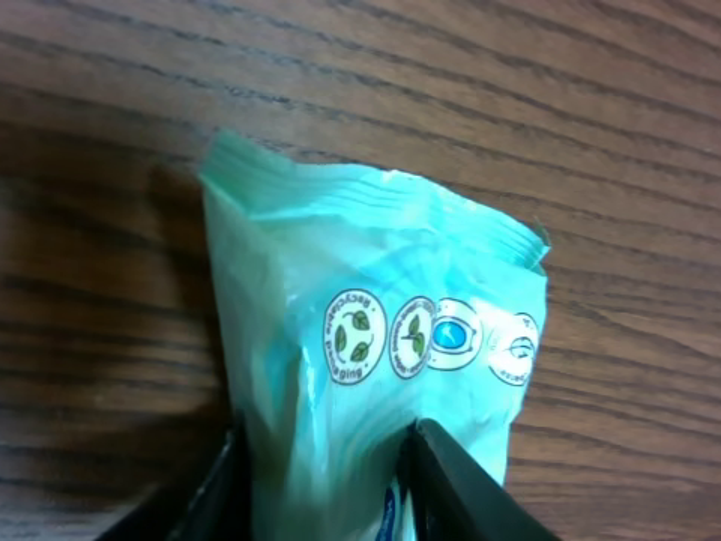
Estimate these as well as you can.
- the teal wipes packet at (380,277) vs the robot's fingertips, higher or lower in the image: higher
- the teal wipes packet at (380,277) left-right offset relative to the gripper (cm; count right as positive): 1.0
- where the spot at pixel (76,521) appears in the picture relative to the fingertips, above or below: below
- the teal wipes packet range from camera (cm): 8.5
